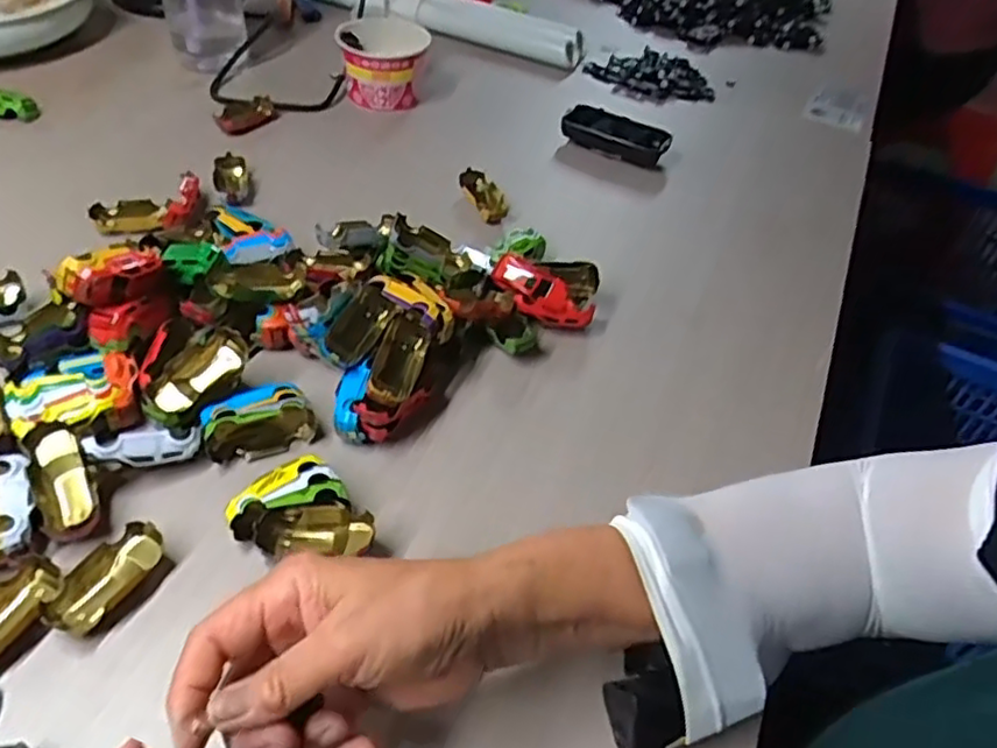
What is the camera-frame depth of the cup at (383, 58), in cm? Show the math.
Opposite edges: (334, 40), (431, 40)
True size parallel to the image plane ≈ 10.4 cm
Size in pixels = 431 - 334 = 97 px
Focal length ≈ 740 px
Depth = focal length × true size / size in pixels = 740 × 10.4 / 97 = 79.3 cm
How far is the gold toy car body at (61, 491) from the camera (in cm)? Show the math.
Opposite edges: (48, 428), (79, 539)
True size parallel to the image plane ≈ 6.6 cm
Size in pixels = √((79 - 48)² + (539 - 428)²) = 115 px
Depth = focal length × true size / size in pixels = 740 × 6.6 / 115 = 42.5 cm
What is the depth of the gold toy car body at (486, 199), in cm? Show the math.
Opposite edges: (465, 169), (502, 220)
True size parallel to the image plane ≈ 5.7 cm
Size in pixels = √((502 - 465)² + (220 - 169)²) = 63 px
Depth = focal length × true size / size in pixels = 740 × 5.7 / 63 = 67.0 cm
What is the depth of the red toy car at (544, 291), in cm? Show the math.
Opposite edges: (490, 276), (597, 288)
True size parallel to the image plane ≈ 8.2 cm
Size in pixels = √((597 - 490)² + (288 - 276)²) = 108 px
Depth = focal length × true size / size in pixels = 740 × 8.2 / 108 = 56.2 cm
